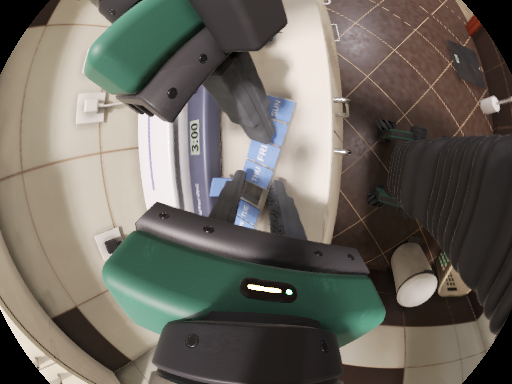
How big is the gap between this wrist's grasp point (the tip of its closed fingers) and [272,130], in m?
0.061

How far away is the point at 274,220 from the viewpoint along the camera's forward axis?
131 millimetres

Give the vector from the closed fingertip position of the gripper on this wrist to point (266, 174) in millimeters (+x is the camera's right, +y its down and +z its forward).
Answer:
(11, -13, 15)

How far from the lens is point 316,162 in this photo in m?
0.187

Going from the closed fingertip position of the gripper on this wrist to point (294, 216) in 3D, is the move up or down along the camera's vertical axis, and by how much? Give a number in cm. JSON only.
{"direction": "down", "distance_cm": 2.5}

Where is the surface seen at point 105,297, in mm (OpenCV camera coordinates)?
(-476, 333, 308)

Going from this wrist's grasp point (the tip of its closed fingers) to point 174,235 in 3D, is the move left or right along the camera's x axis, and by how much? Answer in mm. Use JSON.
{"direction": "left", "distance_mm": 33}

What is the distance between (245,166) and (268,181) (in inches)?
1.44

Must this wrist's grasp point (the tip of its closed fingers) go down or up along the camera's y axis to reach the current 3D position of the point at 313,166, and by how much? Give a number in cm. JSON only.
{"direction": "up", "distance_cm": 2.3}

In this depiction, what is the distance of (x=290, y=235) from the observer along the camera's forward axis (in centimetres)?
9.8

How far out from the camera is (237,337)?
1.06 inches

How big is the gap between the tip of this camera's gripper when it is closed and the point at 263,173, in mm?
24

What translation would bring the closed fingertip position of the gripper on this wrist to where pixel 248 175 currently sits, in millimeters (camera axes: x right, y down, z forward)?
(-11, -14, 29)

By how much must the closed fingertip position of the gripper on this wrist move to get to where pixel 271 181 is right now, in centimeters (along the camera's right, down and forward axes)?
(1.8, -0.6, 3.3)

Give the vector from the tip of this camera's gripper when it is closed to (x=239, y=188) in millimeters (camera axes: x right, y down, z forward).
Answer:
(-15, 5, -48)

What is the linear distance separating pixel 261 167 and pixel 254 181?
0.068 ft

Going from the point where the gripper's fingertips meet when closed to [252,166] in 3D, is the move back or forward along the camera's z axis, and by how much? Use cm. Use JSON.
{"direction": "forward", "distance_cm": 2.3}

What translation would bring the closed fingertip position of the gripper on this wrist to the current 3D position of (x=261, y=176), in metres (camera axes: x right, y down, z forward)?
(0.005, -0.011, 0.020)

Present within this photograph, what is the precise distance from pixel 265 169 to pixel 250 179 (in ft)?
0.084

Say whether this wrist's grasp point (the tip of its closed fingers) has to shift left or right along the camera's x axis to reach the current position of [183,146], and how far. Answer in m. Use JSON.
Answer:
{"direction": "left", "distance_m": 0.111}
